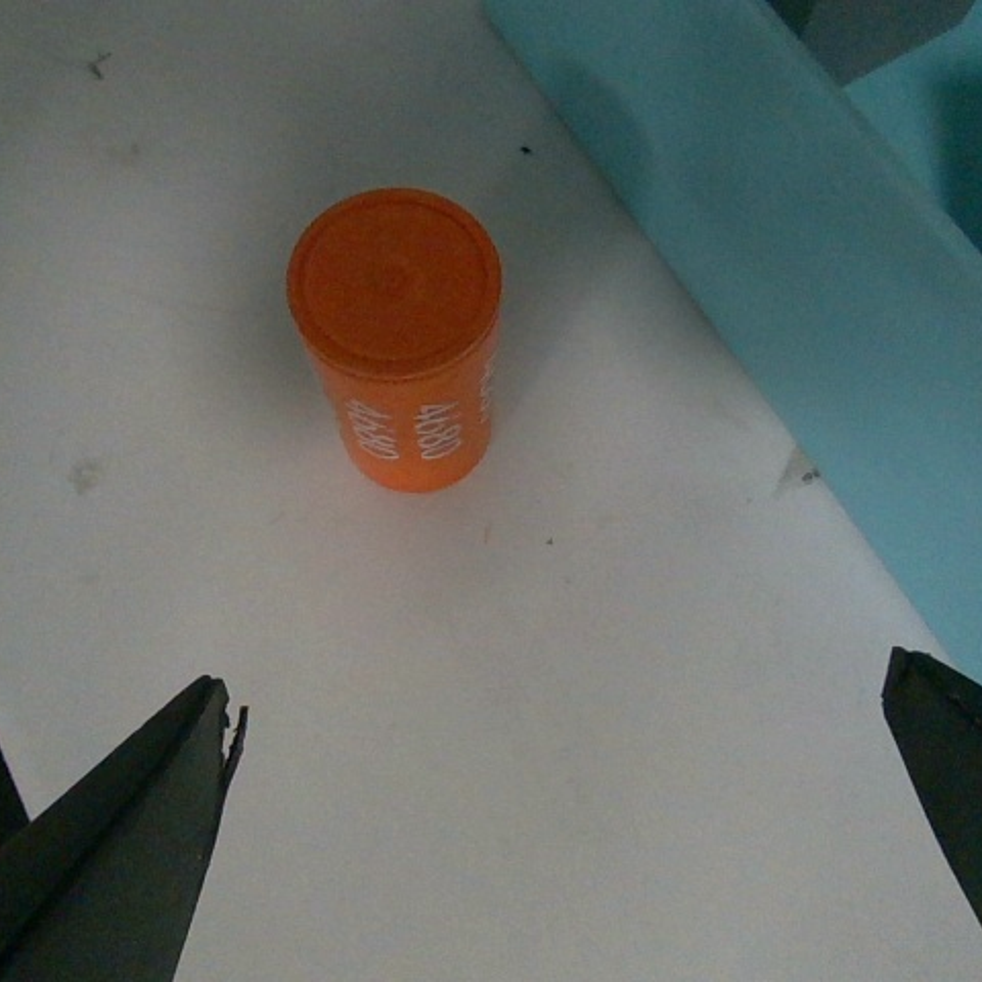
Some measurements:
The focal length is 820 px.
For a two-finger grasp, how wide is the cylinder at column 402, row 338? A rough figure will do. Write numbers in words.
Four centimetres
